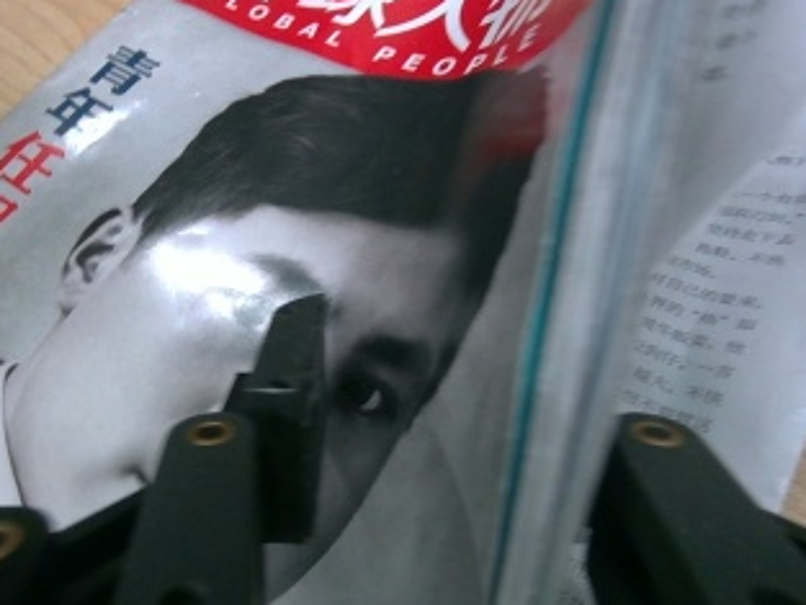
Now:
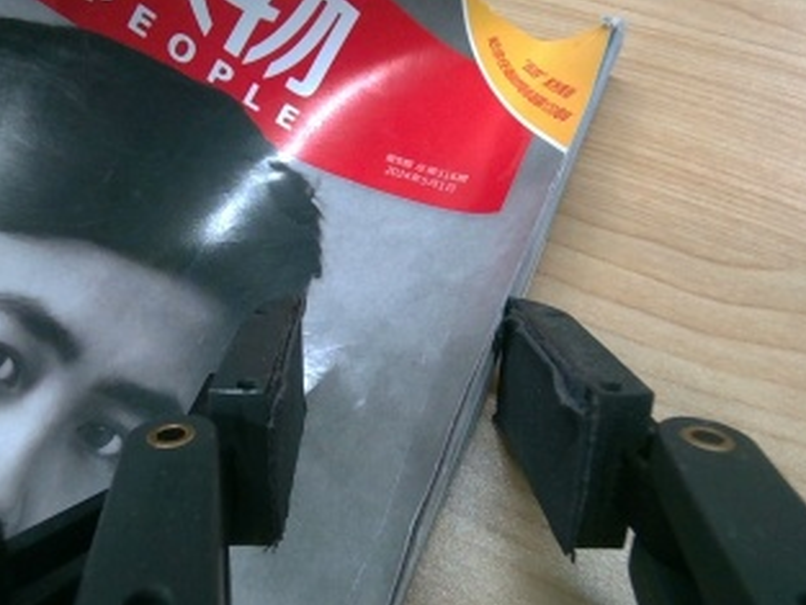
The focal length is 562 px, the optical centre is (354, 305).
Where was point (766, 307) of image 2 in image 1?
out of view
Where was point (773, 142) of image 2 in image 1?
out of view
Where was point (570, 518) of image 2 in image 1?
on the gripper
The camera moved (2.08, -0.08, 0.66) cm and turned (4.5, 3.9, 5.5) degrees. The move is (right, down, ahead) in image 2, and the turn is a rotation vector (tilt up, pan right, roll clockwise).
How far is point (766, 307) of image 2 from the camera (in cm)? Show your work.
In image 1: out of view, so can't triangulate
Depth ≈ 11.5 cm
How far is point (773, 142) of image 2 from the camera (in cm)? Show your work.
In image 1: out of view, so can't triangulate
Depth ≈ 13.7 cm
